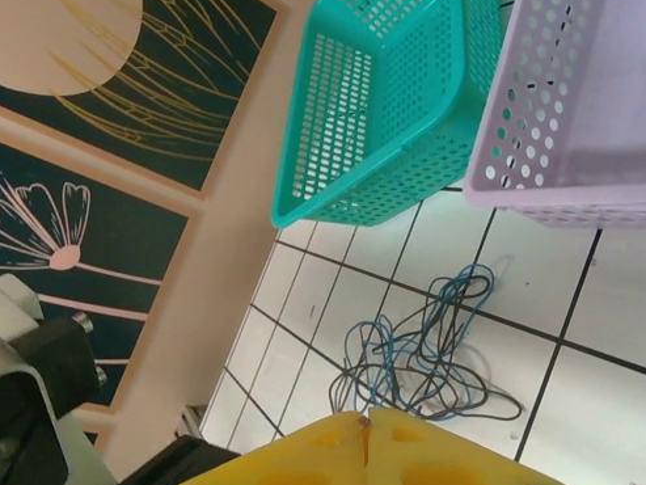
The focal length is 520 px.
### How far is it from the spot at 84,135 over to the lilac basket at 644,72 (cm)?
66.8

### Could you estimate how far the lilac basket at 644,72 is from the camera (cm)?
34.4

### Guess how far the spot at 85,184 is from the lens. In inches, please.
28.9

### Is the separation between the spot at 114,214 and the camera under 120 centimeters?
Yes

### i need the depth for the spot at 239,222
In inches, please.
32.8

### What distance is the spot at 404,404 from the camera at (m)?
0.424

